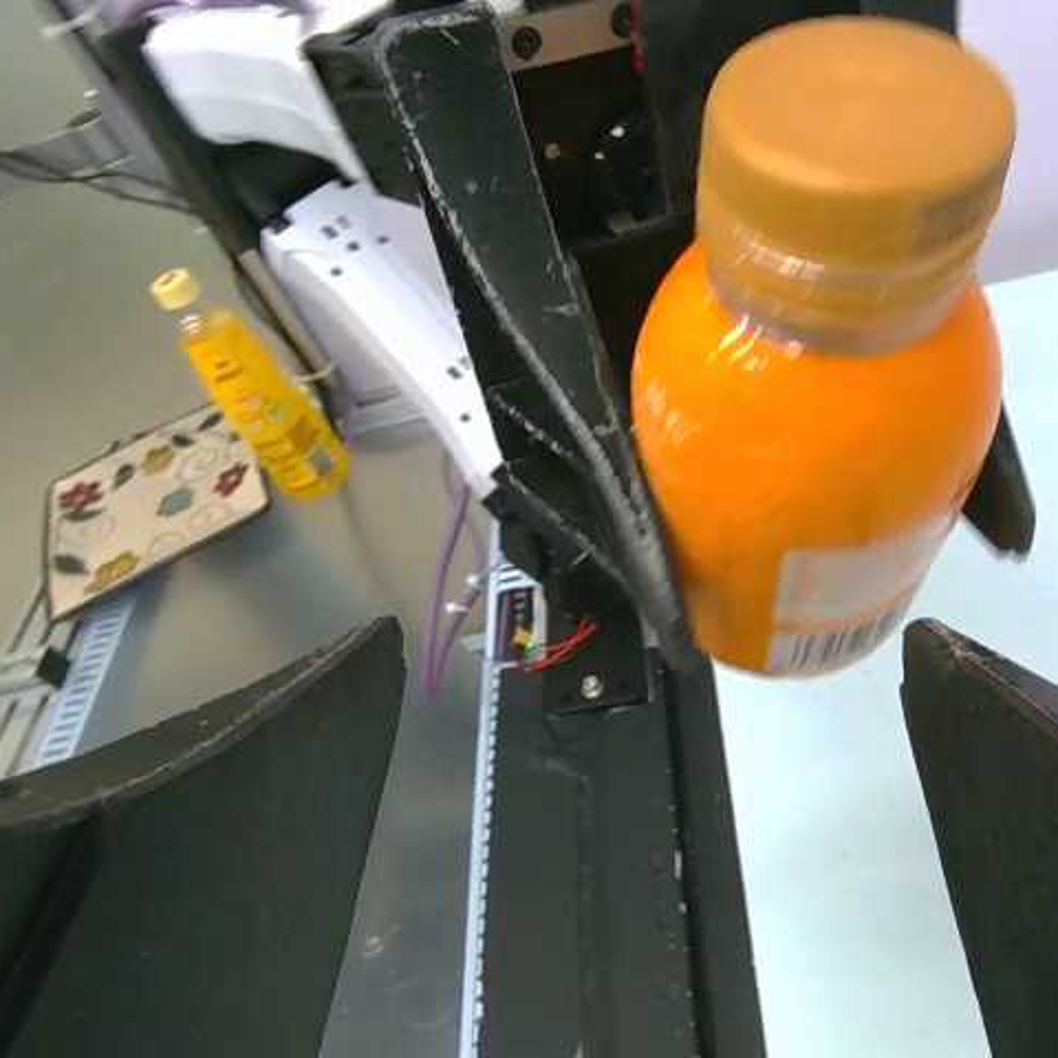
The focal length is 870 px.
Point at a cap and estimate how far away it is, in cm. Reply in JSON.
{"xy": [856, 131], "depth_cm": 10.5}
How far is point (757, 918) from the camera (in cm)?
46.9
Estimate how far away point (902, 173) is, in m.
0.101
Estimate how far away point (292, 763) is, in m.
0.103
